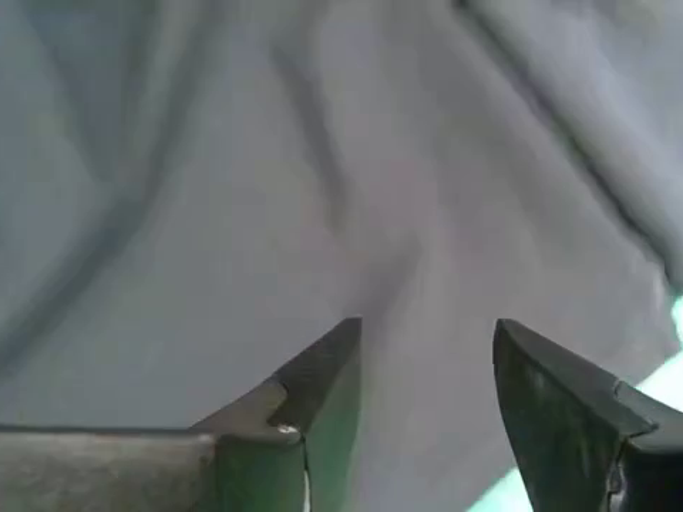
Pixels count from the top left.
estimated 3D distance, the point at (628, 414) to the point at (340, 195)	13.0 cm
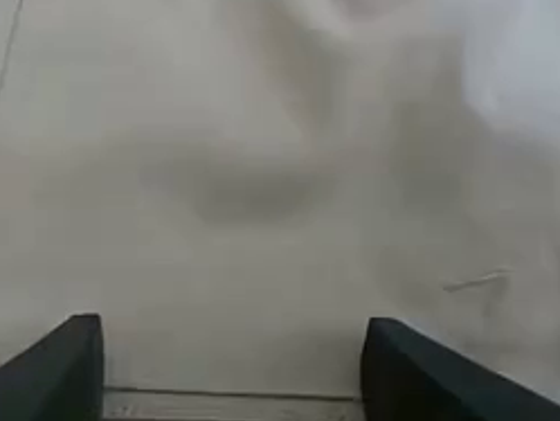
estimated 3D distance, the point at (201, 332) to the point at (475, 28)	7.2 cm
